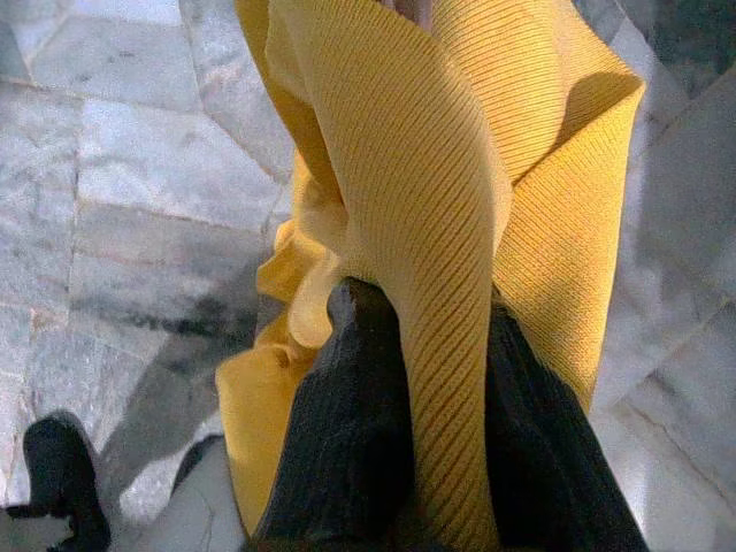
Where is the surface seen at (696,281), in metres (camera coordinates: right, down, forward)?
(0.508, 0.015, 0.712)

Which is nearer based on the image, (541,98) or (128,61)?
(541,98)

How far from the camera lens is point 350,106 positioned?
74mm

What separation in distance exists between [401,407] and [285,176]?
2.196 feet

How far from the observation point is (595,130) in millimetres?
101

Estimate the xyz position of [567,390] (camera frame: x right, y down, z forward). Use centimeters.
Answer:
(2.7, 1.6, 6.3)

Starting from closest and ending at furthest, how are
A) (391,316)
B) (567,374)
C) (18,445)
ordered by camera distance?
(391,316) → (567,374) → (18,445)

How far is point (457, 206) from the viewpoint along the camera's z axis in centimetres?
6.5

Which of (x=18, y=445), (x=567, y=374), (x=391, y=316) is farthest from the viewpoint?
(x=18, y=445)

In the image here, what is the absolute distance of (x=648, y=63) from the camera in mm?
742

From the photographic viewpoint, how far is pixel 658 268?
713mm

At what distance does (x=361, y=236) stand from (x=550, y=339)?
4.6cm

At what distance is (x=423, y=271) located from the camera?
63 millimetres

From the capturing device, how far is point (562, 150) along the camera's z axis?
99 mm

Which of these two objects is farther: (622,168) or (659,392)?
(659,392)

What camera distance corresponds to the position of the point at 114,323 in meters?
0.650

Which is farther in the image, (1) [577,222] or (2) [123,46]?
(2) [123,46]

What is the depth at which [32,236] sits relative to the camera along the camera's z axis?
26.02 inches

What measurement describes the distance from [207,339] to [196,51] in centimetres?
44.0

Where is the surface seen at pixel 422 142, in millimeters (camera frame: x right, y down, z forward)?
(8, -19, 68)

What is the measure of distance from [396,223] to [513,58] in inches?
2.13

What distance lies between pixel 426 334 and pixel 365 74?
42 millimetres

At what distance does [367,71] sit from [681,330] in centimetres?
80.5
